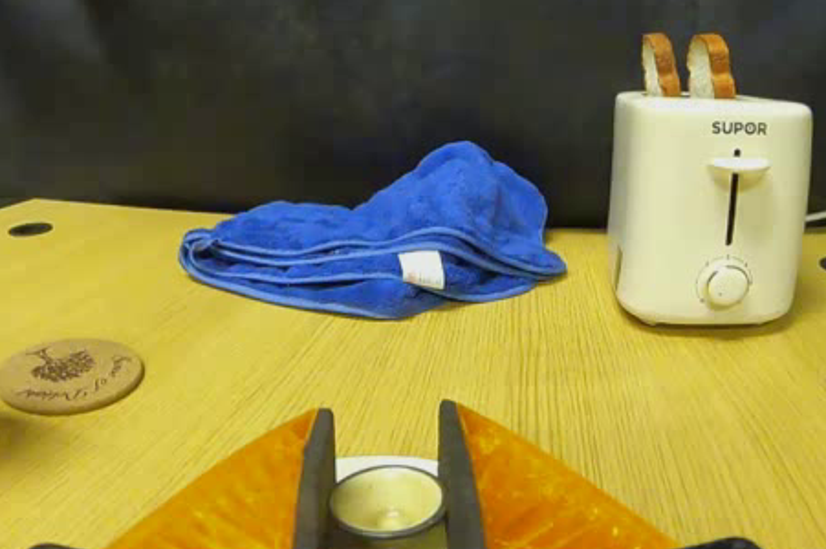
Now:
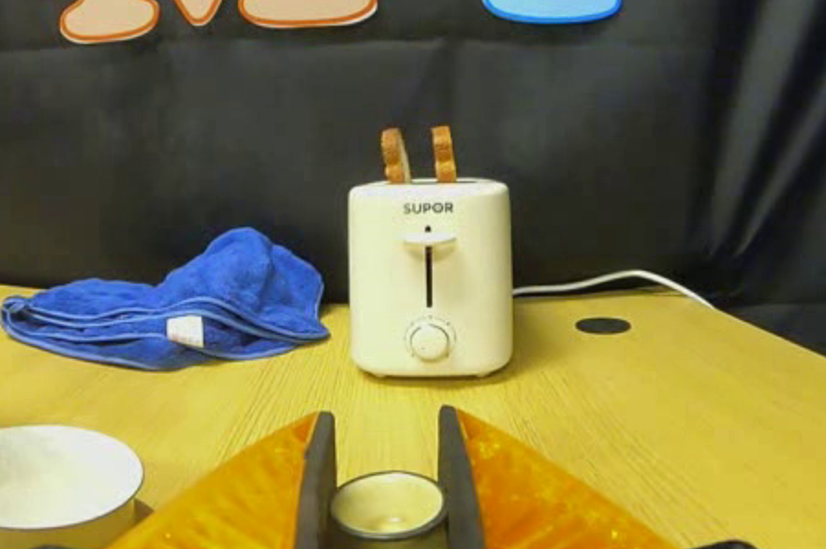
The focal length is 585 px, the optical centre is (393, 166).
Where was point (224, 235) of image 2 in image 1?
[439, 149]
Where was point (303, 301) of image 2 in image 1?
[529, 227]
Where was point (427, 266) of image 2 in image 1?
[731, 196]
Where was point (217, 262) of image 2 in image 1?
[442, 183]
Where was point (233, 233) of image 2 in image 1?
[450, 147]
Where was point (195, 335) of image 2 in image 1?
[433, 274]
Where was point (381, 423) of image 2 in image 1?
[684, 381]
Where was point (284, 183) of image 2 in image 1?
[509, 92]
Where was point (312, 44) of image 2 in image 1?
out of view
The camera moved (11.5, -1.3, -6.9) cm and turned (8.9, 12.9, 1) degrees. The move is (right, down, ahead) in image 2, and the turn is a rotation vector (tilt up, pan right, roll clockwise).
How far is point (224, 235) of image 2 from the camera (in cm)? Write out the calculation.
In image 1: (439, 149)
Lens distortion: too large to triangulate
Depth by eye ≈ 70.3 cm
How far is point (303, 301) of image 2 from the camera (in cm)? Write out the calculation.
In image 1: (529, 227)
Lens distortion: too large to triangulate
Depth by eye ≈ 67.0 cm
